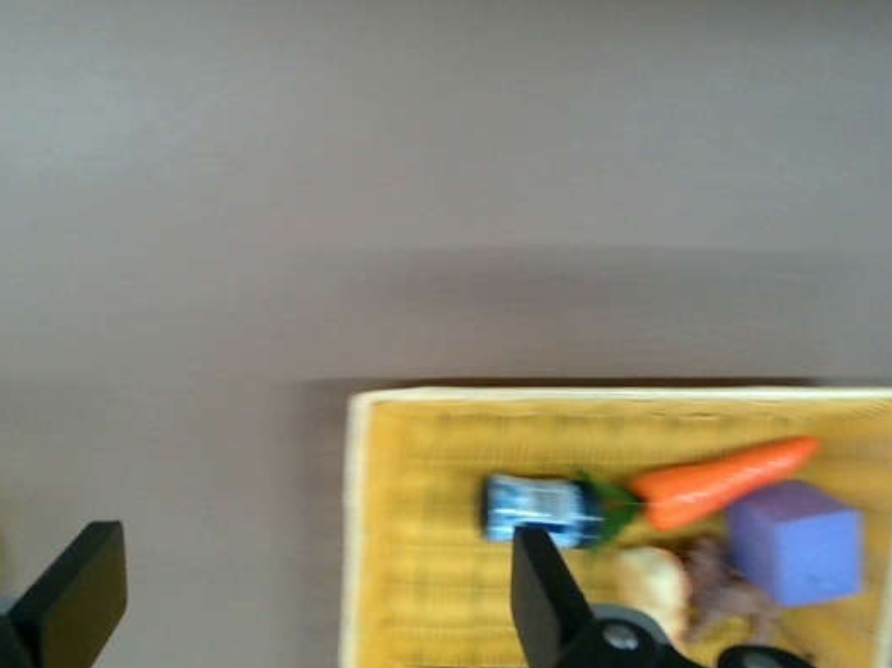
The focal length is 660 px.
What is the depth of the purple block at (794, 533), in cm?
43.5
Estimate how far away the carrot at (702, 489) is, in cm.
48.5
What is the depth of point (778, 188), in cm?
46.2
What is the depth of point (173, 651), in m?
0.508
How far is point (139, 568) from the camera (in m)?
0.496
